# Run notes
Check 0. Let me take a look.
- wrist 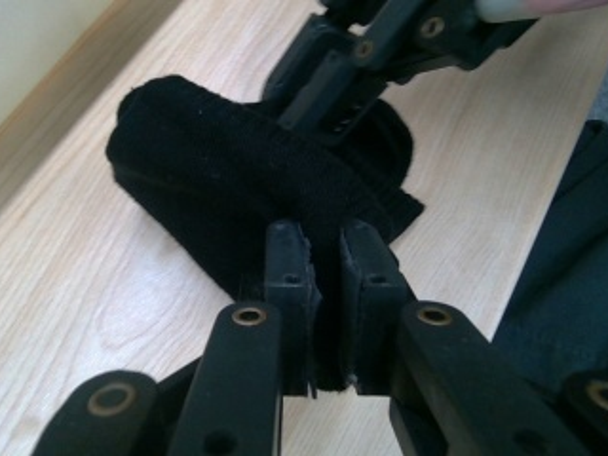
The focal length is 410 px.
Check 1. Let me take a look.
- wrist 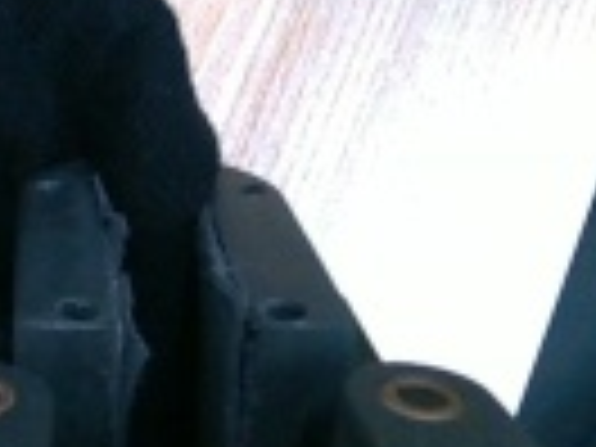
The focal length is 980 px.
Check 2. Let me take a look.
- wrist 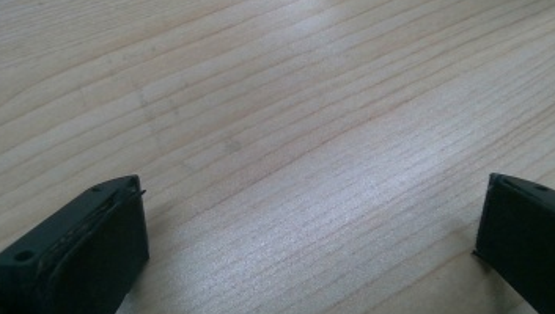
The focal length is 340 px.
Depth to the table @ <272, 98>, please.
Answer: approximately 12.1 centimetres
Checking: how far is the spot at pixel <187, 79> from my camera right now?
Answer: approximately 12.6 centimetres
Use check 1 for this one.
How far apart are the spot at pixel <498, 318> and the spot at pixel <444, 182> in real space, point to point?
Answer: approximately 2.1 centimetres
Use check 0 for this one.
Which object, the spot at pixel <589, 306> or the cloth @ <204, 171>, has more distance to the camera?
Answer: the spot at pixel <589, 306>
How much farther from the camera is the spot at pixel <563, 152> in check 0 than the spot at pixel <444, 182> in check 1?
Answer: 4.6 centimetres
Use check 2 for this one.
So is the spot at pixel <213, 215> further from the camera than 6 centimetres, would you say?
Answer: yep
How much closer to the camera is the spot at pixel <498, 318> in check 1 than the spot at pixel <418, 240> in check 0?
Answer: 2.3 centimetres
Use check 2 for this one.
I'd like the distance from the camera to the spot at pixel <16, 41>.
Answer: approximately 13.6 centimetres
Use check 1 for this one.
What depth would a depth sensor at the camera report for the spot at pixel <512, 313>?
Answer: approximately 15.2 centimetres
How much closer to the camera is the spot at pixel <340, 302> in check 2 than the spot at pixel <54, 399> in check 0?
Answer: 5.1 centimetres
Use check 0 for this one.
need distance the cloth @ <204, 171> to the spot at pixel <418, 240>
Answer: approximately 10.9 centimetres
